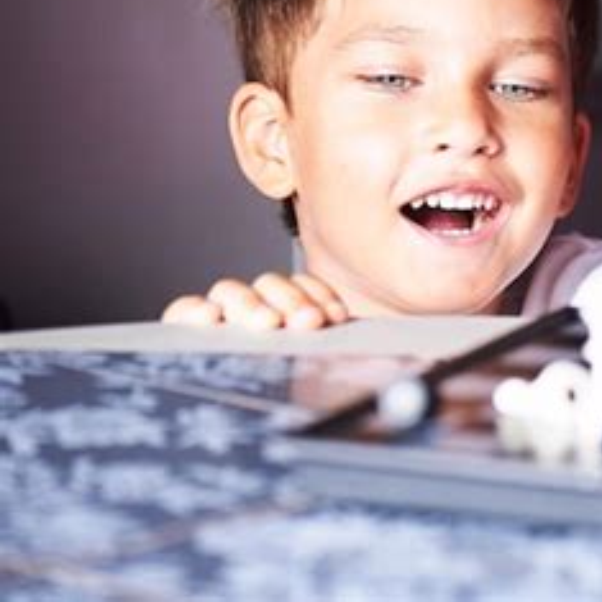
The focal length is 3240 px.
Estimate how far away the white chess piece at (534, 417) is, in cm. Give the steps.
Endpoints: (557, 360), (557, 462)
Physical size ≈ 2.7 cm
Apparent size = 462 − 360 = 102 px
Depth = focal length × physical size ÷ apparent size = 3240 × 2.7 ÷ 102 = 85.8 cm
